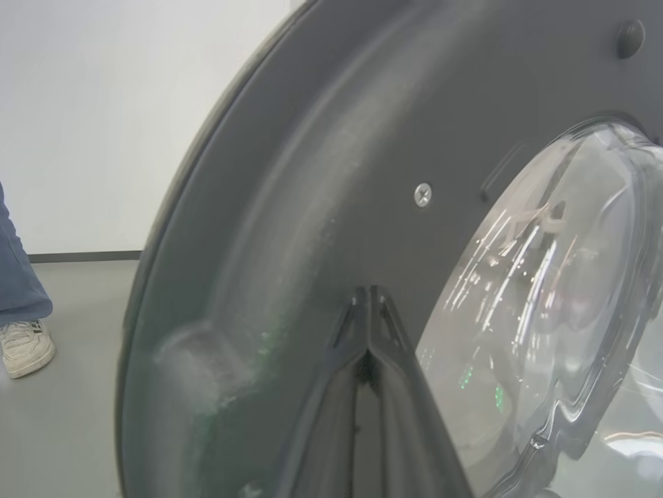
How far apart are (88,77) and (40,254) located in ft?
2.319

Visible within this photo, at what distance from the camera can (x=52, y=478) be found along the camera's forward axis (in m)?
0.564

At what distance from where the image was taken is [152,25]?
1.125 metres

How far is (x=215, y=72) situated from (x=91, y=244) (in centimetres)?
81.9

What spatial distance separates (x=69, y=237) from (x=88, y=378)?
82.3cm

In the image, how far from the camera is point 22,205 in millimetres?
1315

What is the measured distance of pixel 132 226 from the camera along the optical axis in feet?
4.514

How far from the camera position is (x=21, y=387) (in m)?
0.768

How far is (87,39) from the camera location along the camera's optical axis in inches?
44.39

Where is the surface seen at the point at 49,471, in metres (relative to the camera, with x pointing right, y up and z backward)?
(-0.482, -0.378, -0.578)

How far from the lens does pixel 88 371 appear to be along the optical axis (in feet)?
2.639

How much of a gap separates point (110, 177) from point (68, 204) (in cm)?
20.0

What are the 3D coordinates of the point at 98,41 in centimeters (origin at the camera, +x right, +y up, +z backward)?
(-73.5, 65.5, -113.3)

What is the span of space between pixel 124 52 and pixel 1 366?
0.971 m

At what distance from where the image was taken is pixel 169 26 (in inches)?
44.40

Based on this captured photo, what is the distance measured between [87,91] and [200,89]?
0.364m

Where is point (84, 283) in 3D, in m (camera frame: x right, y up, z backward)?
(-0.847, -0.119, -1.225)

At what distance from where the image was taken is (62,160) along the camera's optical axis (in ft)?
4.157

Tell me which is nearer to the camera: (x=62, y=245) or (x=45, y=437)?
(x=45, y=437)

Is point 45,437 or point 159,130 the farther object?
point 159,130
